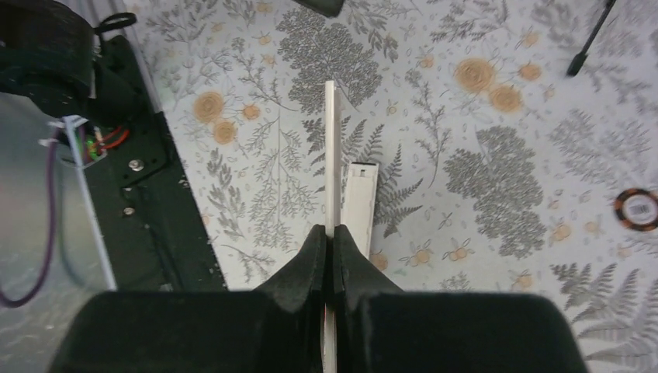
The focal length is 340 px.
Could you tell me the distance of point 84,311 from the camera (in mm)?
33

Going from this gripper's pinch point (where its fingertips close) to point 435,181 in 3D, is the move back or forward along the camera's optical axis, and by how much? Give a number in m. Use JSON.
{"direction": "forward", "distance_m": 0.192}

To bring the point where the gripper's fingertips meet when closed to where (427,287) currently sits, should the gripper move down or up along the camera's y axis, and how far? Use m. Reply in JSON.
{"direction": "down", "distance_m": 0.075}

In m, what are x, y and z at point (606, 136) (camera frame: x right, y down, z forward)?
(0.266, -0.052, 0.322)

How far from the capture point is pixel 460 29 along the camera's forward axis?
1.207 feet

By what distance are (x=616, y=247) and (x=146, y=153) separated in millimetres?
497

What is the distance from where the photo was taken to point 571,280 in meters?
0.30

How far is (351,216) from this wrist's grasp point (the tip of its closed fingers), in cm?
17.6

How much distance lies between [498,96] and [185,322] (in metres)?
0.38

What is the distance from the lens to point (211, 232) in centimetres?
37.0

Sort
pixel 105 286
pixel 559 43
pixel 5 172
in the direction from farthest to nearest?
pixel 5 172 > pixel 105 286 > pixel 559 43

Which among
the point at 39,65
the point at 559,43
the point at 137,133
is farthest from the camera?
the point at 137,133

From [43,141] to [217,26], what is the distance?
0.27 meters

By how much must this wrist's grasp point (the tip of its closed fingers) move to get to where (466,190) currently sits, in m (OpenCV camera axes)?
(0.135, -0.018, 0.185)

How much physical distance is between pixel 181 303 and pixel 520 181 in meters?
0.36

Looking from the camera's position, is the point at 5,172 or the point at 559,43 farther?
the point at 5,172

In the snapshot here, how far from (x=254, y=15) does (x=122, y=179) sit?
10.00 inches

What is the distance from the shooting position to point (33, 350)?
376mm

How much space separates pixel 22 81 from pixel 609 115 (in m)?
0.54

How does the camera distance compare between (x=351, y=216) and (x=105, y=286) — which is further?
(x=105, y=286)

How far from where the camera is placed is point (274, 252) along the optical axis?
0.35 m

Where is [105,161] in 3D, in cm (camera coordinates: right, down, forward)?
(-27.8, -3.5, 40.7)

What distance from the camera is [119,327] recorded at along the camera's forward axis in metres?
0.03

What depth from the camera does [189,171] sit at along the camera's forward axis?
1.277ft

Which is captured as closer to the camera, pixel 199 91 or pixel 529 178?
pixel 529 178

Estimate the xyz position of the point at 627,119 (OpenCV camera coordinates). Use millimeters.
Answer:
(287, -69, 322)

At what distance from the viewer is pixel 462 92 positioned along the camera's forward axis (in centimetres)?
35.4
